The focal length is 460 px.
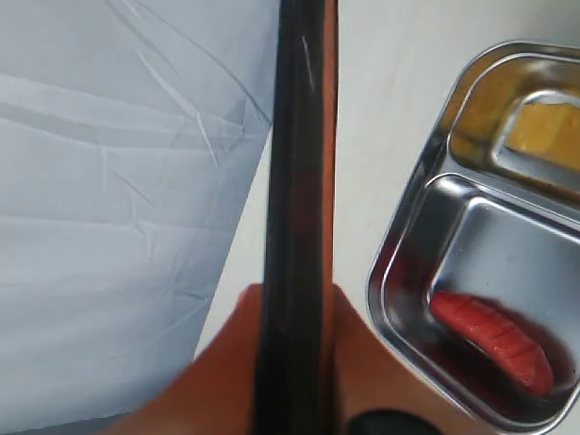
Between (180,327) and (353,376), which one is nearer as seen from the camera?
(353,376)

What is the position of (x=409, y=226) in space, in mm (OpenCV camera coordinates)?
(89, 7, 348)

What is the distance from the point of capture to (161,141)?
22.45 inches

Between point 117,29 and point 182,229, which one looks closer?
point 117,29

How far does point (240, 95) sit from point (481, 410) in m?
0.47

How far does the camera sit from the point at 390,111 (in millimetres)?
443

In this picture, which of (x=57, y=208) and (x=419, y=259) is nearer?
(x=419, y=259)

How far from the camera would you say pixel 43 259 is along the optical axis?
53.9 cm

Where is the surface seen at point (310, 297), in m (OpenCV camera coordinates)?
(0.003, 0.013, 0.078)

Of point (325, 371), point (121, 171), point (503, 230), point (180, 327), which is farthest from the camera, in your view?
point (180, 327)

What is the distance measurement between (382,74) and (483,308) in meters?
0.25

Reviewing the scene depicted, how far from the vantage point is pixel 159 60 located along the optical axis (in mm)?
531

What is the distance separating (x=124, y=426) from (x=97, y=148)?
0.52 metres

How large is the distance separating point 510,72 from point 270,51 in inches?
14.49

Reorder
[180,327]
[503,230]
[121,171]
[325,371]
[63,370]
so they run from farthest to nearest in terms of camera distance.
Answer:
[180,327], [63,370], [121,171], [503,230], [325,371]

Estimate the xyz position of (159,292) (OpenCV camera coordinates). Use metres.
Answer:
(-0.182, 0.104, 0.655)

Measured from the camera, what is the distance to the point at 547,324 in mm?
310

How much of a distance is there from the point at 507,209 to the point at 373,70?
0.677 ft

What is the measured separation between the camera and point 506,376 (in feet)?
1.01

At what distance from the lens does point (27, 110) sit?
1.547 feet

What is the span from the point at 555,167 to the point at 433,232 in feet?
0.31

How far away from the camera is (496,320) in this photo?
0.32 m

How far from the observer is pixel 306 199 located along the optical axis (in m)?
0.08
